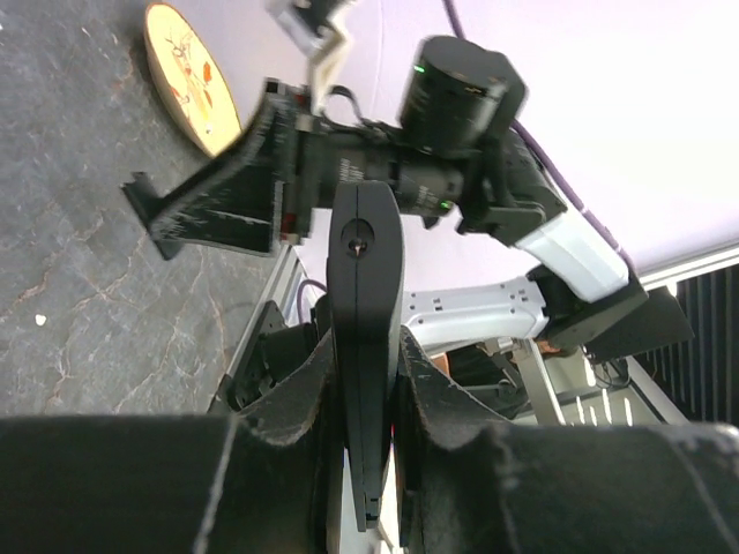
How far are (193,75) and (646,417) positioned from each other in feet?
14.784

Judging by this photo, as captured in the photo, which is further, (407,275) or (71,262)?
(407,275)

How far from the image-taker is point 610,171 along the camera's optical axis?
0.751 m

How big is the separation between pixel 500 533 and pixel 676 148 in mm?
877

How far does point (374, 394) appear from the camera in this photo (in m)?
0.089

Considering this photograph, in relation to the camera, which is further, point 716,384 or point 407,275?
point 716,384

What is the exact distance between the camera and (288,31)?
257 millimetres

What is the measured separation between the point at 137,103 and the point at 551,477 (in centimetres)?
52.3

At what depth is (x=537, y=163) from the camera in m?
0.352

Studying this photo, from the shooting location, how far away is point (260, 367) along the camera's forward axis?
503 mm

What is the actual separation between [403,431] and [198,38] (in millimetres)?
669

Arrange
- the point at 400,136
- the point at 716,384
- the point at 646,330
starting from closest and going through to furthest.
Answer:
the point at 400,136 < the point at 646,330 < the point at 716,384

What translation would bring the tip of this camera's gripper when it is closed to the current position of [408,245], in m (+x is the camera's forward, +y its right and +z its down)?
(0.665, 0.059, -0.078)

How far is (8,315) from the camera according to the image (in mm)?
246

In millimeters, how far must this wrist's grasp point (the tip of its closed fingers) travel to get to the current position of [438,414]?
70

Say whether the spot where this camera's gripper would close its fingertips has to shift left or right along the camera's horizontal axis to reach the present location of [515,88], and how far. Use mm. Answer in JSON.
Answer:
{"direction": "right", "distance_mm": 86}

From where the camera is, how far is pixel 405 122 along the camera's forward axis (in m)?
0.289

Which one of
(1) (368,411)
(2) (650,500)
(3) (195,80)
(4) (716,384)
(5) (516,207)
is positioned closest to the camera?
(2) (650,500)

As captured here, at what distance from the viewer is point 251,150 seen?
10.39 inches

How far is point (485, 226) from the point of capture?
335mm

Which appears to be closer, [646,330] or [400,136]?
[400,136]

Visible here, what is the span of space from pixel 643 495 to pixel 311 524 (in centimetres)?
5.0

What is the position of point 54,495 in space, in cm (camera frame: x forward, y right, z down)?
(3.0, -2.2, 1.5)

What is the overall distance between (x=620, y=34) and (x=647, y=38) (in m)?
0.041

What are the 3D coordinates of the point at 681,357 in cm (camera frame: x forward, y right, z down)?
(371.1, 252.7, 65.6)

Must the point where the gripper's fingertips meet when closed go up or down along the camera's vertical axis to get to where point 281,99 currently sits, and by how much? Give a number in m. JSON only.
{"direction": "up", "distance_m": 0.120}

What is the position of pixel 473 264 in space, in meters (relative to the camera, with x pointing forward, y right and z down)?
(0.836, 0.179, -0.024)
